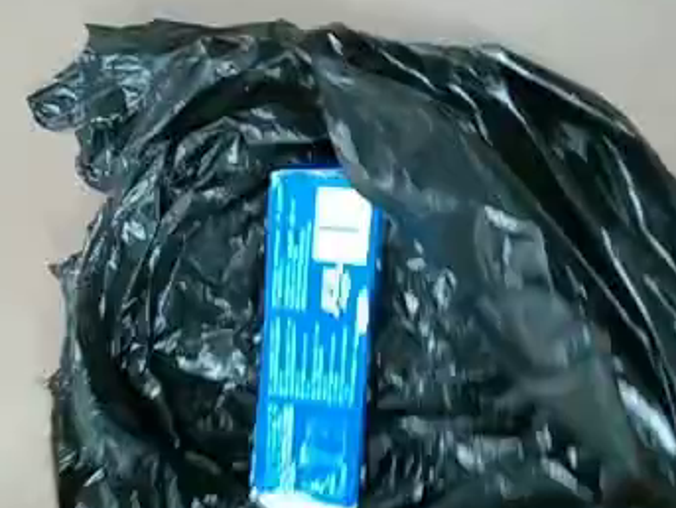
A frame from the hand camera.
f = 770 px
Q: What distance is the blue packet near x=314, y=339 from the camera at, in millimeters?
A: It's about 379 millimeters away.
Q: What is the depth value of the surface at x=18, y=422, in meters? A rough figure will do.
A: 0.51 meters, roughly.
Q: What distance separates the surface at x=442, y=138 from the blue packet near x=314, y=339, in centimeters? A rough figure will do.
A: About 14 centimeters, straight-line.
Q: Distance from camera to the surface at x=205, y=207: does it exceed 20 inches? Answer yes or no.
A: No
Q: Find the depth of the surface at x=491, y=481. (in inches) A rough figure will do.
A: I'd estimate 17 inches.
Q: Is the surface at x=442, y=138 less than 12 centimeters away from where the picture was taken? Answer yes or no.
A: No
